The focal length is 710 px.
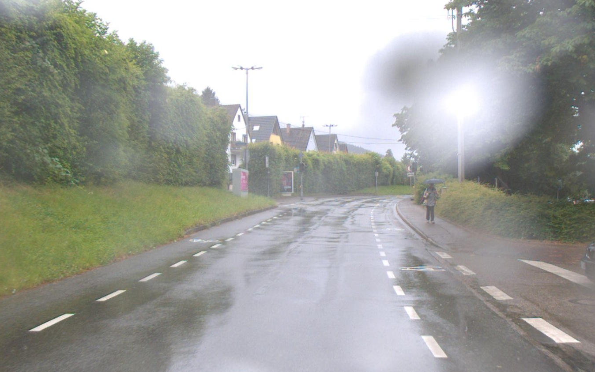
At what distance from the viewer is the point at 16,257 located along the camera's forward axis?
480 inches

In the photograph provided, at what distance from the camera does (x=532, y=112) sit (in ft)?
71.7

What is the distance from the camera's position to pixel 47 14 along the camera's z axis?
18.7 meters

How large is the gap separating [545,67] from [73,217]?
11696mm

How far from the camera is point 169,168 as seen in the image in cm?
3187

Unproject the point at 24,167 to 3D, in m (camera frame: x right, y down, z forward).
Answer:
(-6.85, -0.45, 18.24)

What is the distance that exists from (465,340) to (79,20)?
18.2 m

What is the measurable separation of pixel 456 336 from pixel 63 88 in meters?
15.4

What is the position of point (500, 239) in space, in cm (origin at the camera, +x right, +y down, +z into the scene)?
(551, 138, 1906)

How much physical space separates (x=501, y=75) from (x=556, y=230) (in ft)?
15.4

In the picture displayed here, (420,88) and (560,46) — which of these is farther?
(420,88)

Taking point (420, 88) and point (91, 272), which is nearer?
point (91, 272)

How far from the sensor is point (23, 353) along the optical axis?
1779 centimetres

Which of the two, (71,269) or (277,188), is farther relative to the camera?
(277,188)

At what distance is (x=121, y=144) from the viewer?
2312 centimetres

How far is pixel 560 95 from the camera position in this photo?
19.4 meters

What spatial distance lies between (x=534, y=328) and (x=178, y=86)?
28706 millimetres

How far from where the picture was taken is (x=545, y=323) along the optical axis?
8.19 meters

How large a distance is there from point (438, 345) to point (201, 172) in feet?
107

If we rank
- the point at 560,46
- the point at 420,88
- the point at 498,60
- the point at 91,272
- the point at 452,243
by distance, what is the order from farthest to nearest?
the point at 420,88, the point at 452,243, the point at 498,60, the point at 560,46, the point at 91,272

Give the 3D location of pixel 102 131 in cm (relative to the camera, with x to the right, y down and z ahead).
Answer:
(-618, -166, 2299)

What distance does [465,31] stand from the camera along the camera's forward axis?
21.0 m

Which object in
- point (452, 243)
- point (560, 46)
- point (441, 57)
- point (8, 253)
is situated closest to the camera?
point (8, 253)
